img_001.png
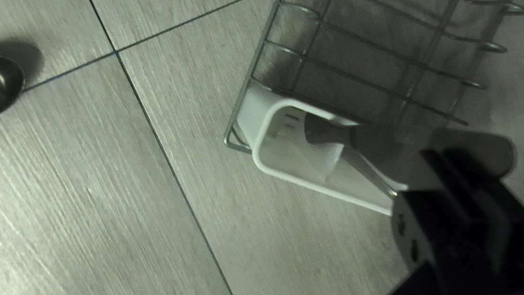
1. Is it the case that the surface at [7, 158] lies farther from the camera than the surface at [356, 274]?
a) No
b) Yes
b) Yes
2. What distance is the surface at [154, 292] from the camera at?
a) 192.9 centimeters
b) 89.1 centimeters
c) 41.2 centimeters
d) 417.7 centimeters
c) 41.2 centimeters
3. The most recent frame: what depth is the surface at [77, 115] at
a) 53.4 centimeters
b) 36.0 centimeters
b) 36.0 centimeters
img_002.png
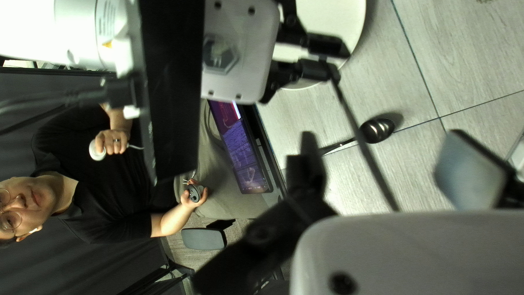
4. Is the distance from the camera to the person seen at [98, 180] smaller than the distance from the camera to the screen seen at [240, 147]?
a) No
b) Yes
a) No
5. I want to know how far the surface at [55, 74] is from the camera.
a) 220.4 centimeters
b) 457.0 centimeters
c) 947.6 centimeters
a) 220.4 centimeters
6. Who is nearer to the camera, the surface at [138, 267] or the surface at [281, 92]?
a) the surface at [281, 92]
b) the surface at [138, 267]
a) the surface at [281, 92]
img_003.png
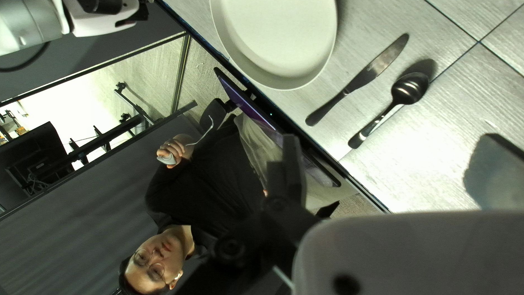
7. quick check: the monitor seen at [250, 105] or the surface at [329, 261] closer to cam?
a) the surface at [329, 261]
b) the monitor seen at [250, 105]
a) the surface at [329, 261]
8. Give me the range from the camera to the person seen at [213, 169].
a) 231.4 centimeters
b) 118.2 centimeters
b) 118.2 centimeters
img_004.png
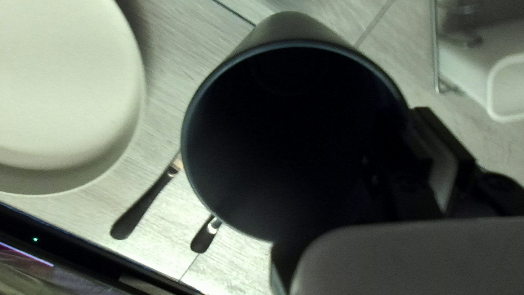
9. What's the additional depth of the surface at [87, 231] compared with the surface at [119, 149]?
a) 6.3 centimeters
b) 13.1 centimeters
a) 6.3 centimeters
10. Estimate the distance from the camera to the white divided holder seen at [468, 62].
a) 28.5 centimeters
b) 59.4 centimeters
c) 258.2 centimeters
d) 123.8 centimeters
a) 28.5 centimeters
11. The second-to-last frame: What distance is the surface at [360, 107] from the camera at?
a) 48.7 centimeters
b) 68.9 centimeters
a) 48.7 centimeters
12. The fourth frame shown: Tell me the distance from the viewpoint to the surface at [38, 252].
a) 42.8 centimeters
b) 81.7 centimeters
a) 42.8 centimeters
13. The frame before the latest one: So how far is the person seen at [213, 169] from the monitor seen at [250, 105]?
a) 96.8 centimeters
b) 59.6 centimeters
b) 59.6 centimeters
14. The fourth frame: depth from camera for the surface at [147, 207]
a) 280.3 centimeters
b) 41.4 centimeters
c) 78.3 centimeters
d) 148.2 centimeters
b) 41.4 centimeters
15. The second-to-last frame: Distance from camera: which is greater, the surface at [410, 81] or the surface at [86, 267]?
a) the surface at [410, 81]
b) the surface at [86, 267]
b) the surface at [86, 267]
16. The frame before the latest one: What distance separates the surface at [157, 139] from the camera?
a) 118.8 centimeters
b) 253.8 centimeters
b) 253.8 centimeters
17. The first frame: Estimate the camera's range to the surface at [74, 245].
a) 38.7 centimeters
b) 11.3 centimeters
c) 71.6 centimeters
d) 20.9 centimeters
a) 38.7 centimeters
